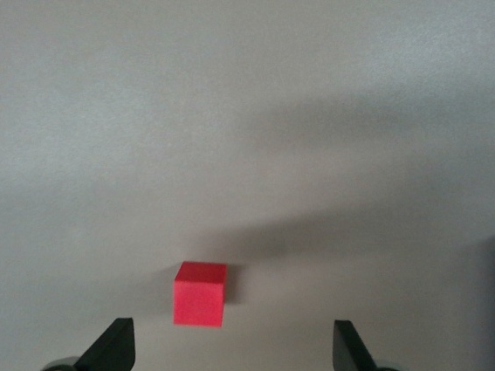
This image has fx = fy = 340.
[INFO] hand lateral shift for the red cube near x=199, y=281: left by 3 cm
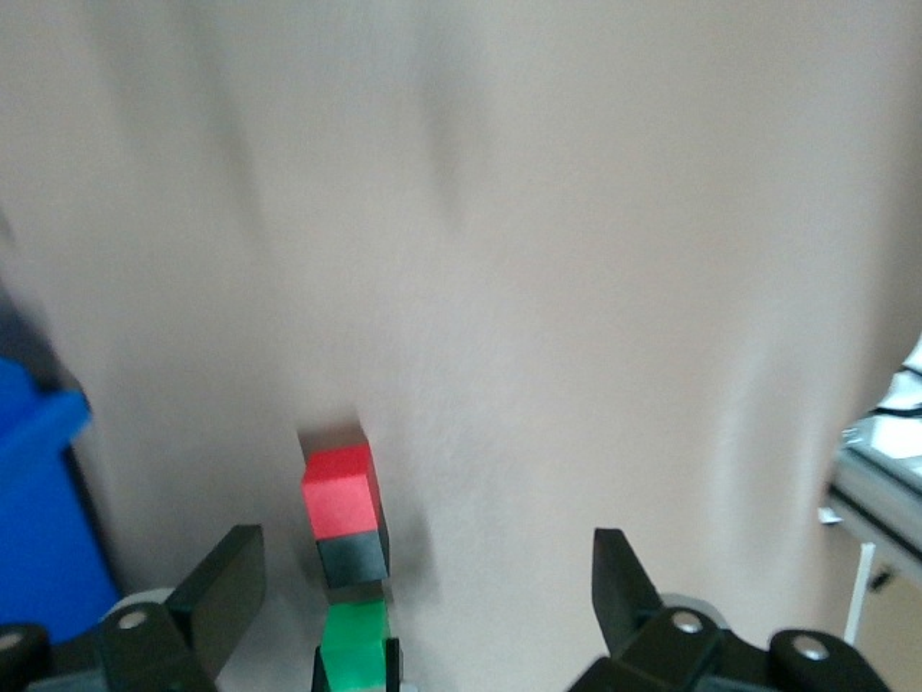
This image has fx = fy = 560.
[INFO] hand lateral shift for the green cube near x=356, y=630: left by 5 cm
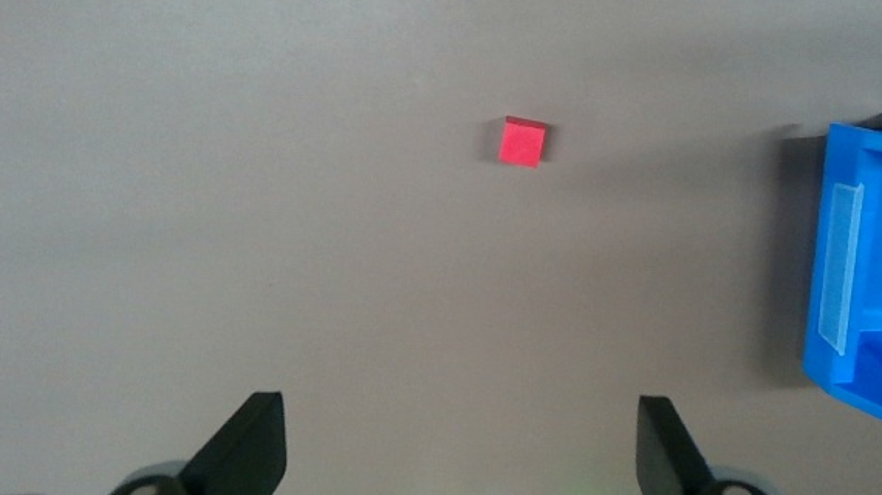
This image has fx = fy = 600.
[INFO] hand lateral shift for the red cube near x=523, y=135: right by 3 cm
